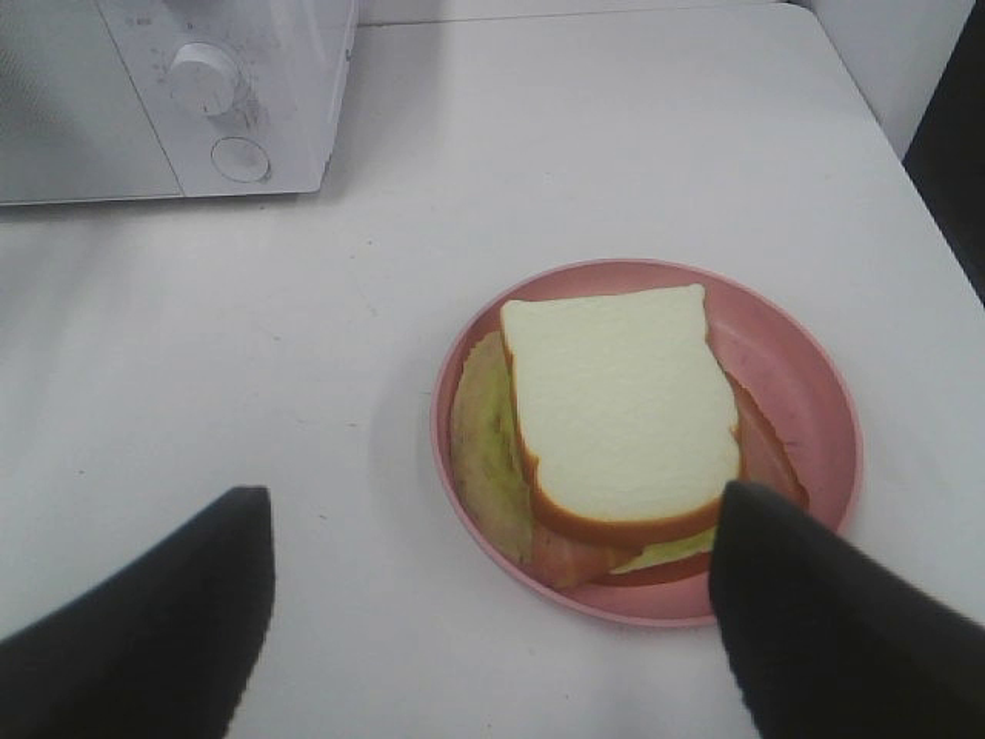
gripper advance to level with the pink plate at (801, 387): 269 mm
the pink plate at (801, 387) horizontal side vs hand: right
